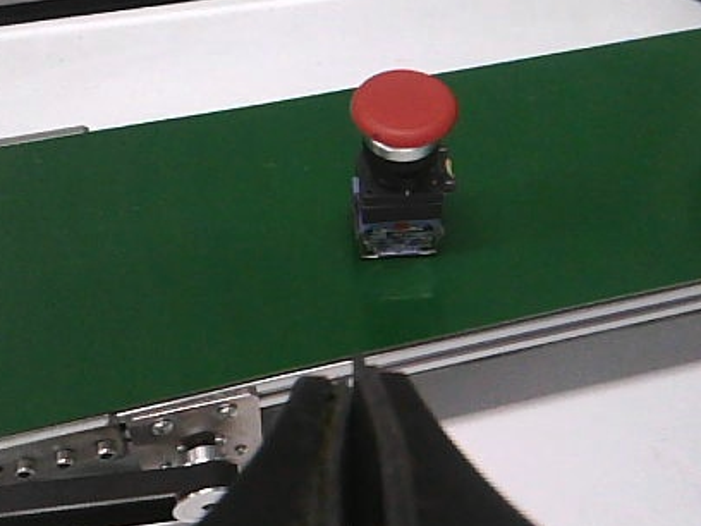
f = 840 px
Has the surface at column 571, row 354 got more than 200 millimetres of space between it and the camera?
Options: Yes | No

Yes

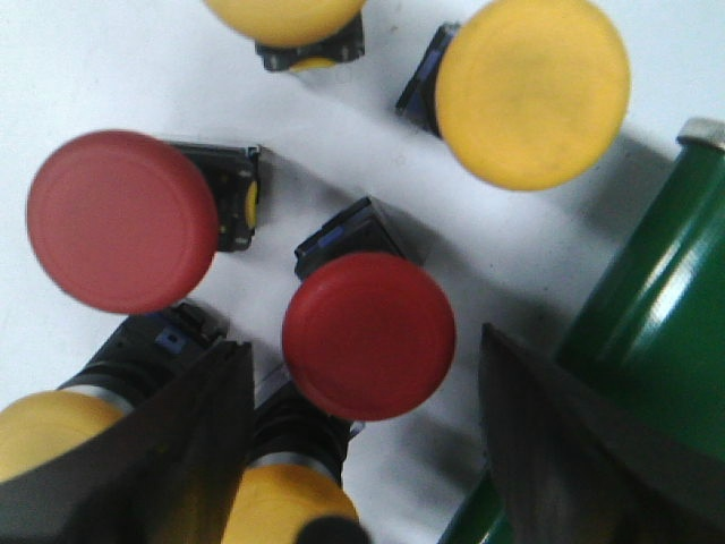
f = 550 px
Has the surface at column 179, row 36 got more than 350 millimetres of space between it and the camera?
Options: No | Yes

No

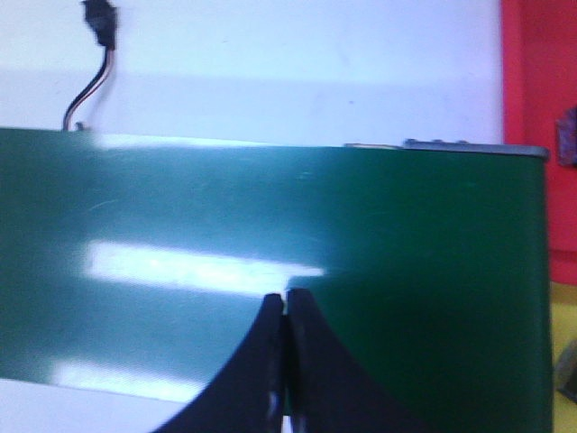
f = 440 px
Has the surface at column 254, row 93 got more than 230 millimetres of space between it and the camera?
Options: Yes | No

Yes

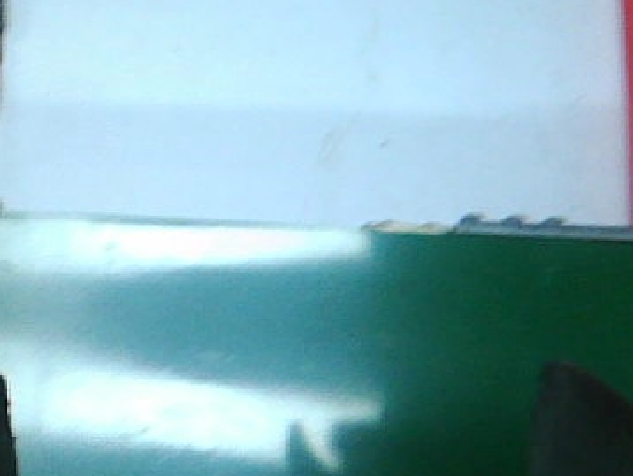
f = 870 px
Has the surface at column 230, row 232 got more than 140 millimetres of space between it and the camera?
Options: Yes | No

Yes

